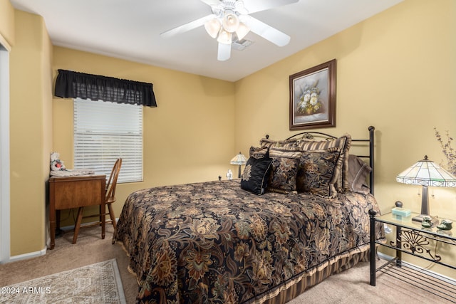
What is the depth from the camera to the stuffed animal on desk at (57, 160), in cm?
270.3
